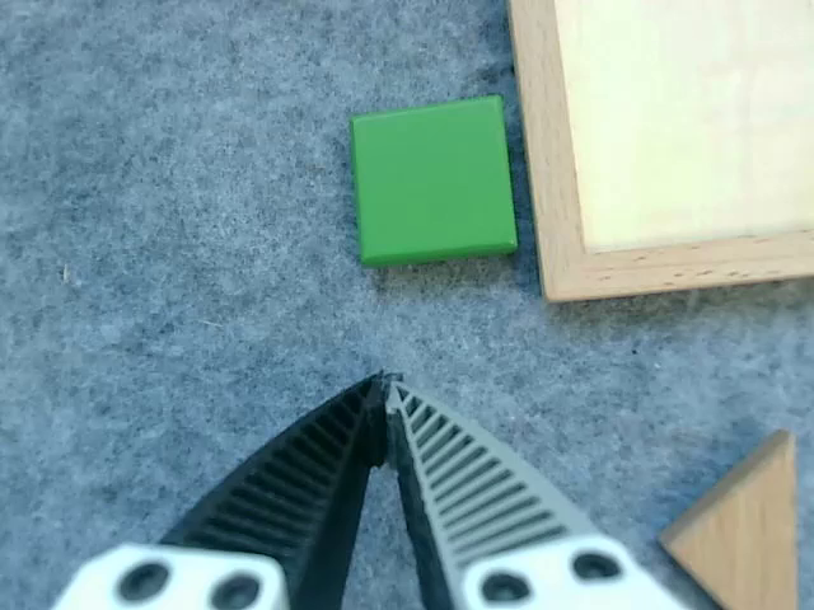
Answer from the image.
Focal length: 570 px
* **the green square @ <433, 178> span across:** 3cm
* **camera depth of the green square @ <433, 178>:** 12cm
